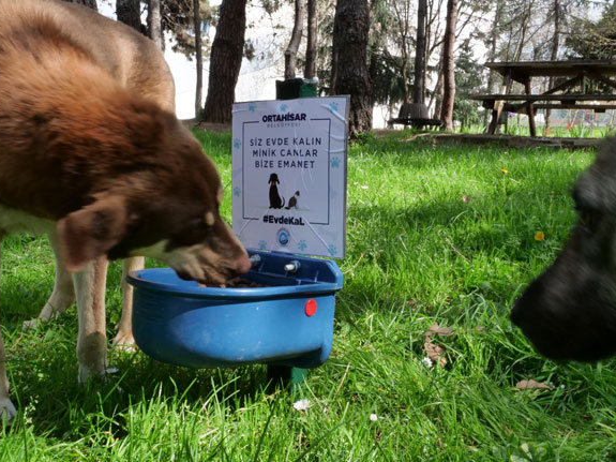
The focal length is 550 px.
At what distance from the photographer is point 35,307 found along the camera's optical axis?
139 inches

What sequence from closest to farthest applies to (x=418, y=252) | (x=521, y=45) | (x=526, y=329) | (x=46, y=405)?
1. (x=526, y=329)
2. (x=46, y=405)
3. (x=418, y=252)
4. (x=521, y=45)

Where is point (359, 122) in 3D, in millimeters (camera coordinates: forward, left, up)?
(9582, -895, 1887)

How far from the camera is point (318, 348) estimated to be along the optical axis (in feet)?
7.59

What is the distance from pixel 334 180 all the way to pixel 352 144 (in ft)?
21.3

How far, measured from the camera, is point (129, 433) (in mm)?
2038

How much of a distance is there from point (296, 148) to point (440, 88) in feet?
101

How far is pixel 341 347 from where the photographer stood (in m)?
2.73

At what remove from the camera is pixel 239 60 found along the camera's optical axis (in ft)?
44.5

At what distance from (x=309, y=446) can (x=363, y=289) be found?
4.81ft

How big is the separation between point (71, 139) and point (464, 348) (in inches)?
77.3

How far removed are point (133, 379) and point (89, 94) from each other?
1.30 meters

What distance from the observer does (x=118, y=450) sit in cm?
192

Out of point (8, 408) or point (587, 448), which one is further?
point (8, 408)

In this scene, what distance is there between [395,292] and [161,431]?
1.76 metres

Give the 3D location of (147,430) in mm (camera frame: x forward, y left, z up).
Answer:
(2008, 593, -736)

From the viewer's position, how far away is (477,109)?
3210cm

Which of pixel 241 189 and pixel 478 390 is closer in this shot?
pixel 478 390

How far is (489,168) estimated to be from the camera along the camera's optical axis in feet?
19.8

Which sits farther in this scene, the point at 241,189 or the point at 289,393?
the point at 241,189

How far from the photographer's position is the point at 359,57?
8822 mm

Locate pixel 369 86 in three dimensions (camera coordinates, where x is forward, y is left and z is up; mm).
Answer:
(9233, -1024, 2429)

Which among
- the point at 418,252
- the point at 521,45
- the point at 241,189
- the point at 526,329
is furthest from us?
the point at 521,45
